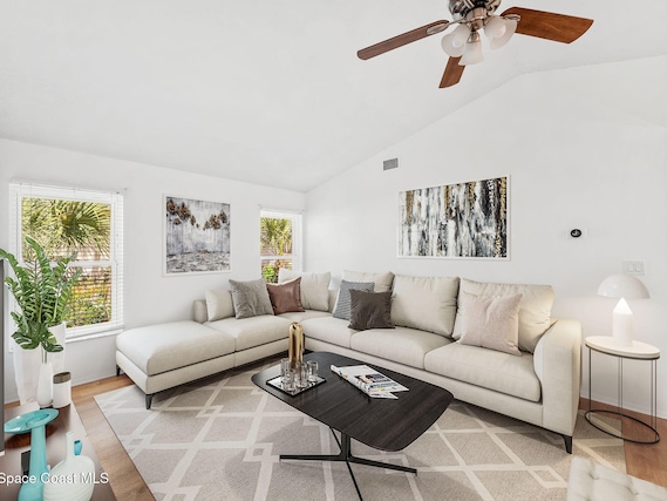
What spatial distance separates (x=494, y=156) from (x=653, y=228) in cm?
143

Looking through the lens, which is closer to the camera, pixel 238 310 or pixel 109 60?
pixel 109 60

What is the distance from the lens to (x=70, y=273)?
315 cm

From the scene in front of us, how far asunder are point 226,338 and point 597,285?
346 cm

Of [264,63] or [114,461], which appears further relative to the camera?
[264,63]

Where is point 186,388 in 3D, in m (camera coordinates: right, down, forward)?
(-1.43, 1.35, 3.11)

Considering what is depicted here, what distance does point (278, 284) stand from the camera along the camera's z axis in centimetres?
443

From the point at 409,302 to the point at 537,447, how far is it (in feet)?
5.32

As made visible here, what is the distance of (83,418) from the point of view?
8.39ft

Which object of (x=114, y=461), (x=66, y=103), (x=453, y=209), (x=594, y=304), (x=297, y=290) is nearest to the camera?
(x=114, y=461)

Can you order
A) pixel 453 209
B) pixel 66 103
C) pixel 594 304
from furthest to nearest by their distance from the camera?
pixel 453 209
pixel 594 304
pixel 66 103

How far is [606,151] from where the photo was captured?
9.57 feet

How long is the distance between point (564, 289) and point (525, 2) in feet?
7.81

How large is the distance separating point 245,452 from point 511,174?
3.43 meters

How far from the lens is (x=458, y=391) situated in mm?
2681

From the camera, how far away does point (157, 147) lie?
3.33m

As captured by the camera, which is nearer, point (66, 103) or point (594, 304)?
point (66, 103)

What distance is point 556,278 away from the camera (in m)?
3.13

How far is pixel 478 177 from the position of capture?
3.56 meters

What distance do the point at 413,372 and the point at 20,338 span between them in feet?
9.89

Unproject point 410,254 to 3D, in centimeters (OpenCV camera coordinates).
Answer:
(96, 4, 409)

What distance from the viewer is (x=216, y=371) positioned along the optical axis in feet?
10.2

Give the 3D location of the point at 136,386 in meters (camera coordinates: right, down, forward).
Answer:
(-1.94, 1.33, 3.12)
